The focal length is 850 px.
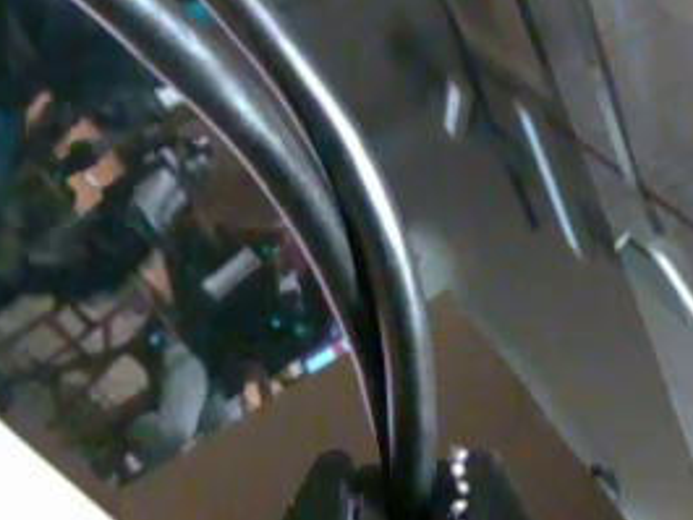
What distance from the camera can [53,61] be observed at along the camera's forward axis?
7.153 ft

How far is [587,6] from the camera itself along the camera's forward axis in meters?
3.202

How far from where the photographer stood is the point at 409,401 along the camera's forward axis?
0.290ft

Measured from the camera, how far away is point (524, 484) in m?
1.330

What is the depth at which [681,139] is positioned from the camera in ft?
10.616

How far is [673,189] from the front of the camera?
3482 millimetres

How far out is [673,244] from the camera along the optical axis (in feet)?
11.907

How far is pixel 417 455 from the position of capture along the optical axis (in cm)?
8.8

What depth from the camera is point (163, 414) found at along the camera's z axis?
271.0 centimetres
